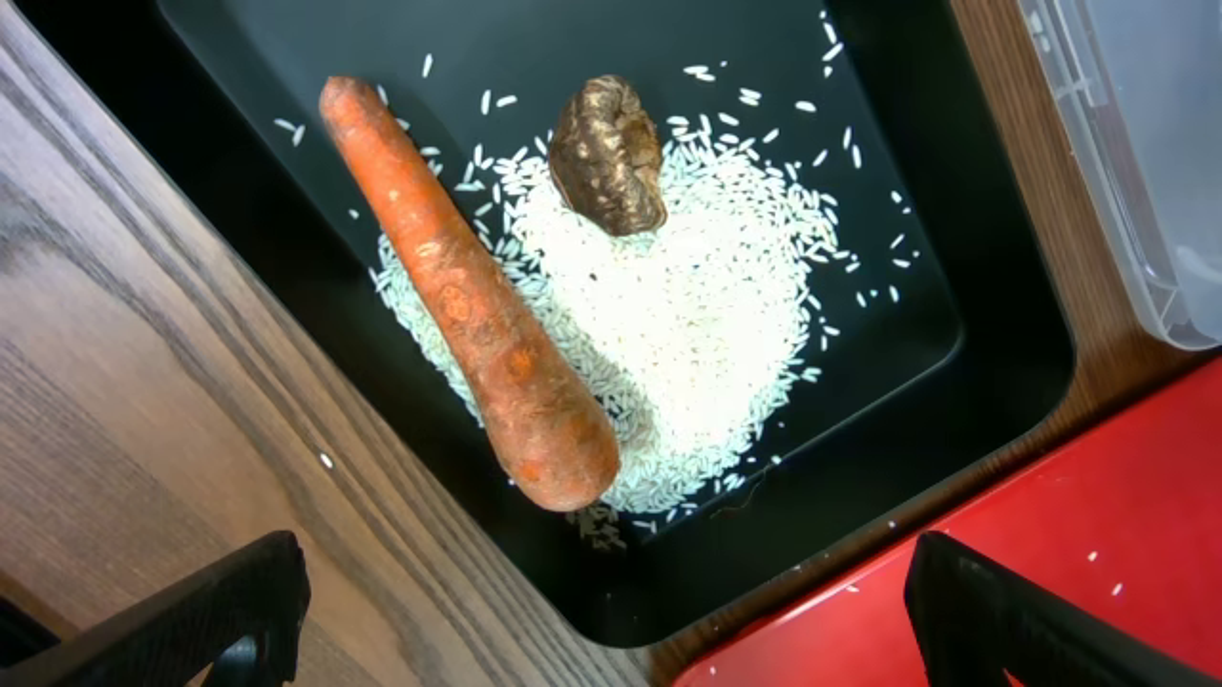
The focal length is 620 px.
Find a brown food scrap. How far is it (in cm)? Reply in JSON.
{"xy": [608, 151], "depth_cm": 16.1}
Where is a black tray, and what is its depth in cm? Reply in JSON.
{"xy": [900, 411], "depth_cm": 22.8}
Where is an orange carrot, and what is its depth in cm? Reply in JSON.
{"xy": [476, 323], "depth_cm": 17.8}
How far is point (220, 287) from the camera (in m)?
0.201
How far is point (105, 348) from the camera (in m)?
0.204
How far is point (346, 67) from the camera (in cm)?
17.9
